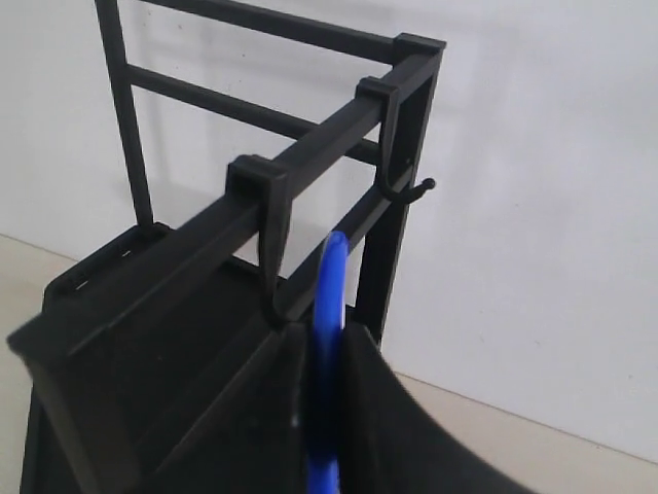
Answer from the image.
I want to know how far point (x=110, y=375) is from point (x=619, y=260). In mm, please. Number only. 392
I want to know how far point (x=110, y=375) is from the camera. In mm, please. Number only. 100
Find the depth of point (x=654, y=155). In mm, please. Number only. 339
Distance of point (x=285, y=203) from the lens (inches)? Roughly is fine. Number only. 5
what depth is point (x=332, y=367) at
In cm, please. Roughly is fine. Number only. 10
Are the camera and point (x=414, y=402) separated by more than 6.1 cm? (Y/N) Y
